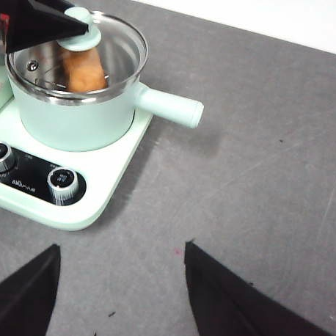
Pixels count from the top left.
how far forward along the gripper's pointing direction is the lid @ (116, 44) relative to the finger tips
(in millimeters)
Roughly 329mm.
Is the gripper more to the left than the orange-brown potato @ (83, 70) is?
No.
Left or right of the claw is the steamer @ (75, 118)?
Left.
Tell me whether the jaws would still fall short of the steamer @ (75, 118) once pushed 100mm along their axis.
Yes.
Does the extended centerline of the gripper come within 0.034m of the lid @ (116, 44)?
No.
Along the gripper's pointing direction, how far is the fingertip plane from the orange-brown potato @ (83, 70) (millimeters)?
Roughly 290mm.
